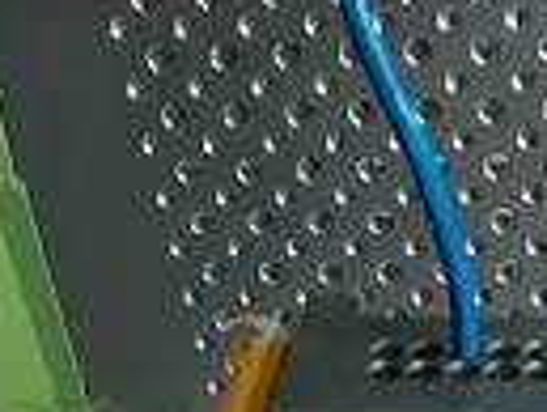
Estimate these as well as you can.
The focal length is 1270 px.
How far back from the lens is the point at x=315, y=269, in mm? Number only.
427
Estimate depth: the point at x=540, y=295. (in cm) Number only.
41.3
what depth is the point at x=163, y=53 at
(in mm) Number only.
400
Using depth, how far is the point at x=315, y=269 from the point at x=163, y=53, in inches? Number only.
3.4
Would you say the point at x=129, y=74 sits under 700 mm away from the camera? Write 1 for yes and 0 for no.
1
